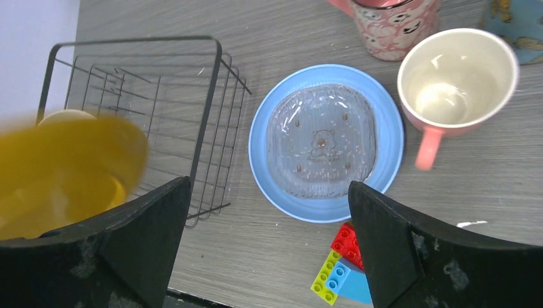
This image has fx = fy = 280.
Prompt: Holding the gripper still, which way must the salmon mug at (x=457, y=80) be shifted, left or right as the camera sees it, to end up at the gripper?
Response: left

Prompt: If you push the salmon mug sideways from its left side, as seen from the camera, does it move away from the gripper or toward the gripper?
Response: away from the gripper

